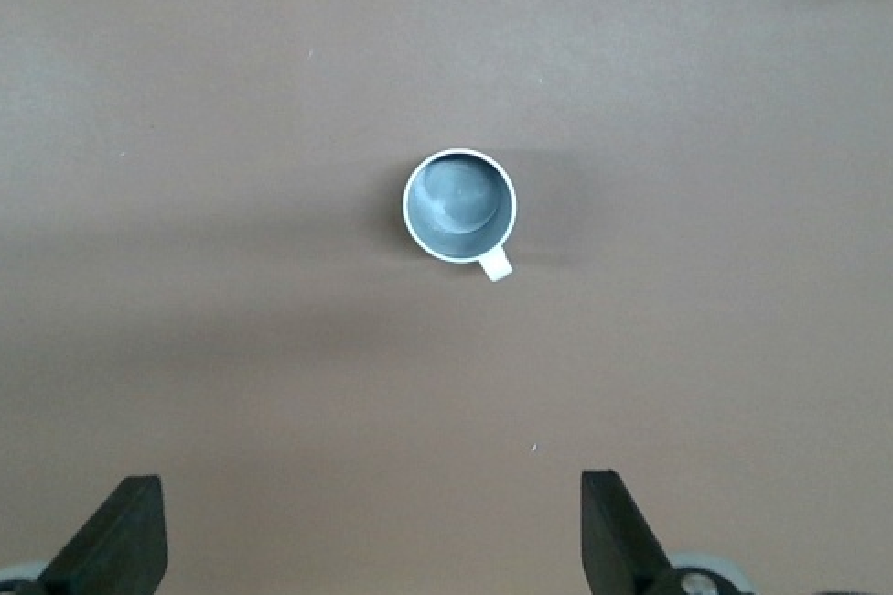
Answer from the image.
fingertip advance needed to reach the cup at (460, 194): 44.1 centimeters
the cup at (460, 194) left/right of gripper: Right
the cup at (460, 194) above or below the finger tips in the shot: Above
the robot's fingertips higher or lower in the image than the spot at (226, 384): Lower
